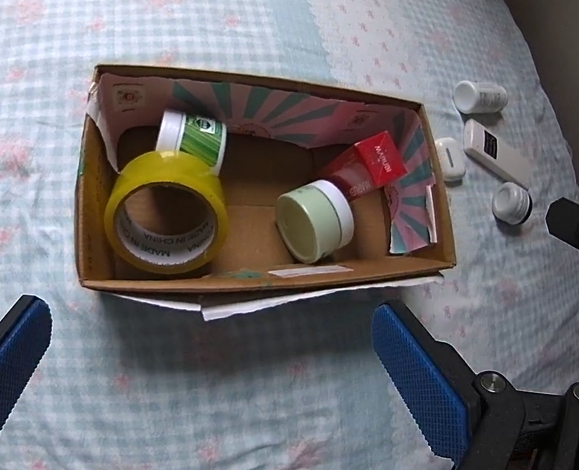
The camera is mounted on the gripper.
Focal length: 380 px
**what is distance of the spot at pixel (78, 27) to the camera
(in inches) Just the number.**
13.2

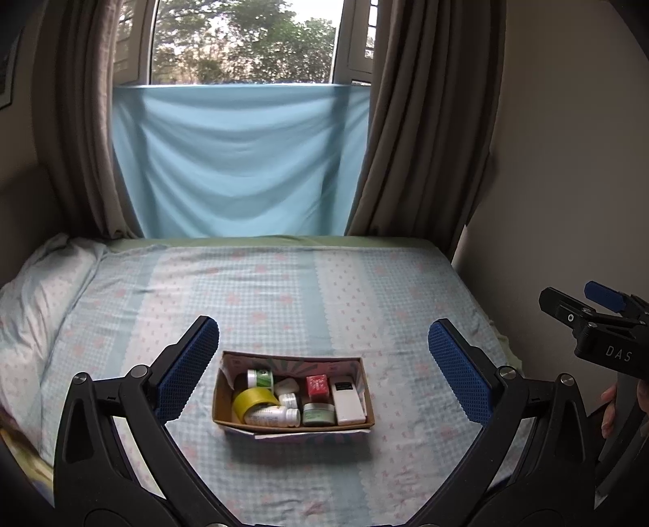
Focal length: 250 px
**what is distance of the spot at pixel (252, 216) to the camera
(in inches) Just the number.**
46.7

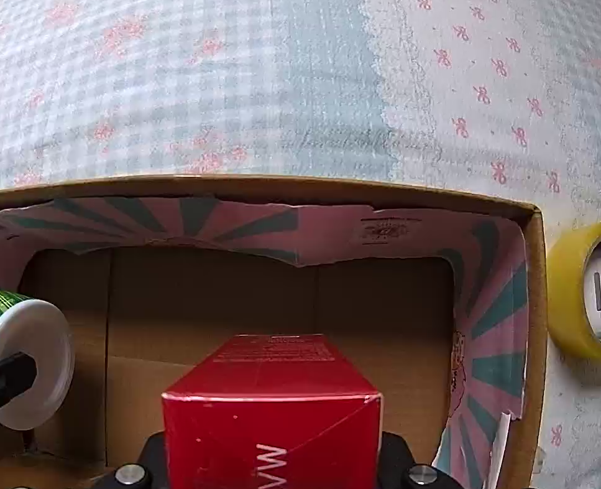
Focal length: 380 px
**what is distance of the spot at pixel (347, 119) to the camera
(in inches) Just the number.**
9.6

